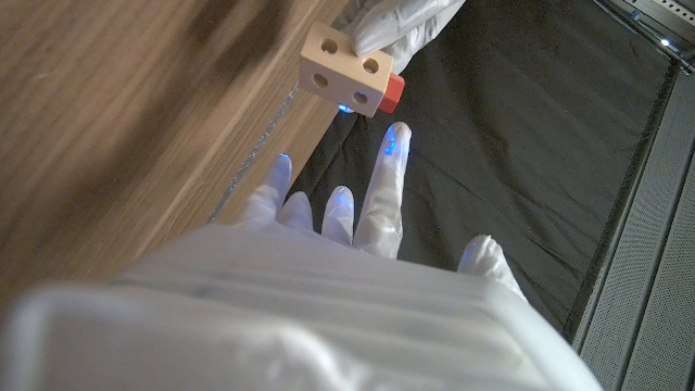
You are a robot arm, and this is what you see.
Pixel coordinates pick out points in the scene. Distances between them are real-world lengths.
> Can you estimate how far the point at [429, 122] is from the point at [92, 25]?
65.9 centimetres.
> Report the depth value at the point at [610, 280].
119.8 centimetres.
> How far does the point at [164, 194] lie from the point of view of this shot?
24.2 centimetres.
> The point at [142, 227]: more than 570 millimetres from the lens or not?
No.
